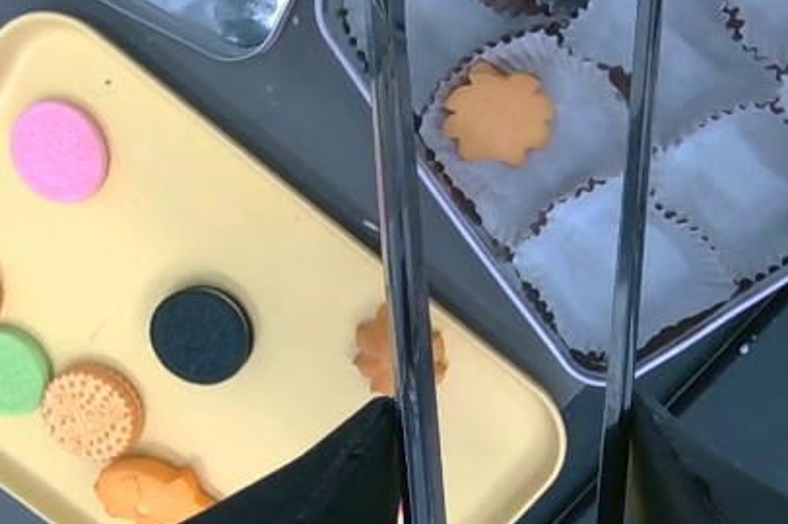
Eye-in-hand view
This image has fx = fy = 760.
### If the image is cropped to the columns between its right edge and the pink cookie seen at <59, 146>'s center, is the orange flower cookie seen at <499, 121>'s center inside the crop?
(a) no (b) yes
(b) yes

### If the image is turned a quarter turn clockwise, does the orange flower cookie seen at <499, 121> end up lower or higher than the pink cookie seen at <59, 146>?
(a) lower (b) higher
(a) lower

